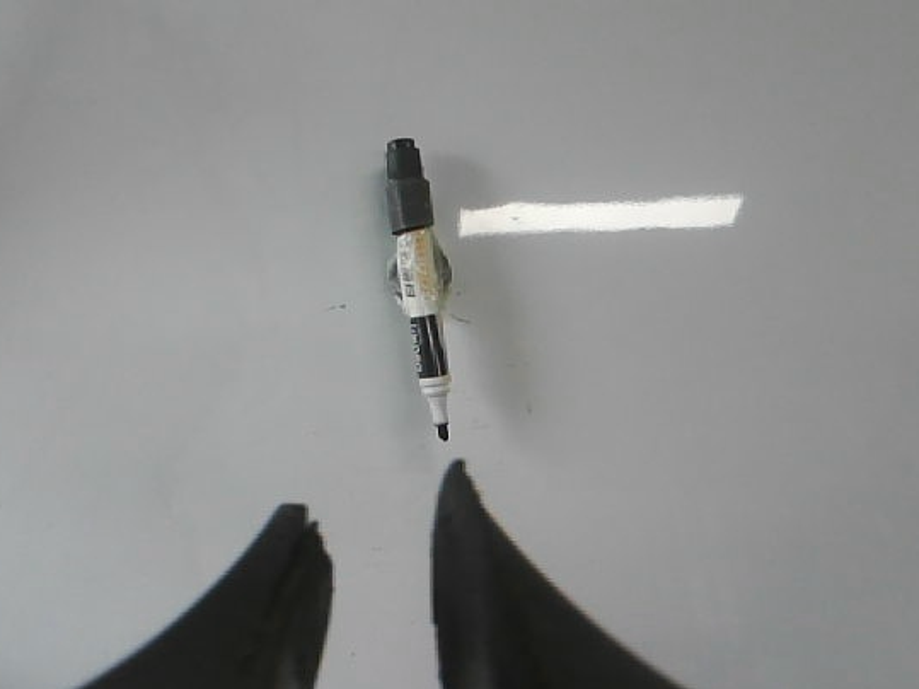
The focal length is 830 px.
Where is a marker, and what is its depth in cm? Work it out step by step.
Location: (423, 273)
Edge pixels: (408, 139), (440, 439)
Apparent size = sqrt((440 - 408)**2 + (439 - 139)**2) = 302 px
Physical size ~ 13.7 cm
Depth = focal length * physical size / apparent size = 830 * 13.7 / 302 = 37.7 cm
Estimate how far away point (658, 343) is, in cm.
40.2
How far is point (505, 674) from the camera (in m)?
0.08
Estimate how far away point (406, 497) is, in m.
0.41
